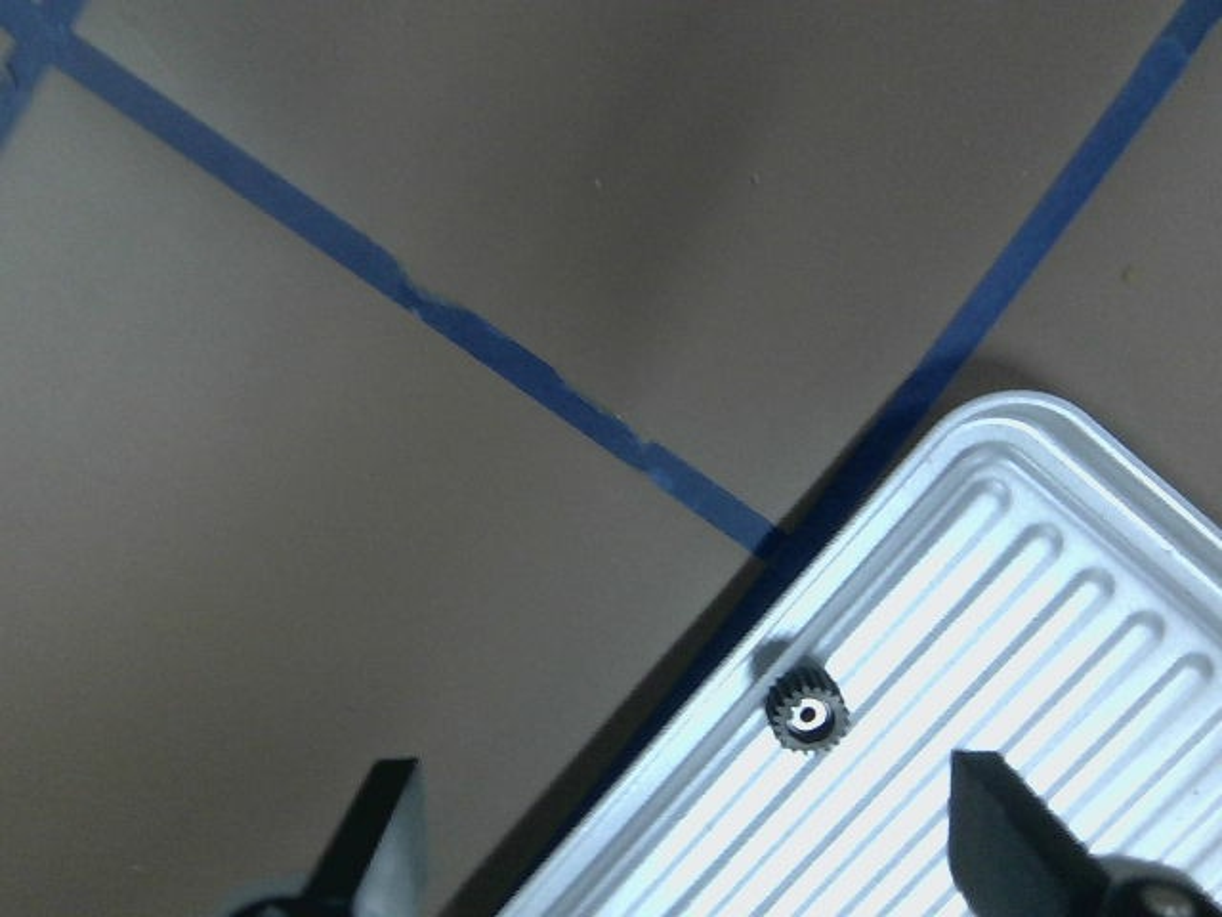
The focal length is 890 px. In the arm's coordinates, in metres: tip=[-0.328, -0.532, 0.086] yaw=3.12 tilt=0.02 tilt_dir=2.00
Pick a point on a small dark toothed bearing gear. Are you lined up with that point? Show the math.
Small dark toothed bearing gear: pixel (808, 715)
Going straight down, the gripper lands at: (655, 623)
Error right in the image ≈ 0.040 m
Error up in the image ≈ -0.022 m
Image right, in the arm's axes = (cos(yaw), sin(yaw)) = (cos(3.12), sin(3.12)) = (-1.000, 0.022)
Image up, in the arm's axes = (-sin(yaw), cos(yaw)) = (-0.022, -1.000)
Move = error right × image right + error up × image up = 0.040 × (-1.000, 0.022) + (-0.022) × (-0.022, -1.000) = (-0.040, 0.023) m
New position = tip + move = (-0.328, -0.532) + (-0.040, 0.023) = (-0.368, -0.509) m
Length of the move = √((-0.040)² + 0.023²) = 0.046 m
Lined up (within 0.02 m)? 0.046 ≥ 0.02, so no
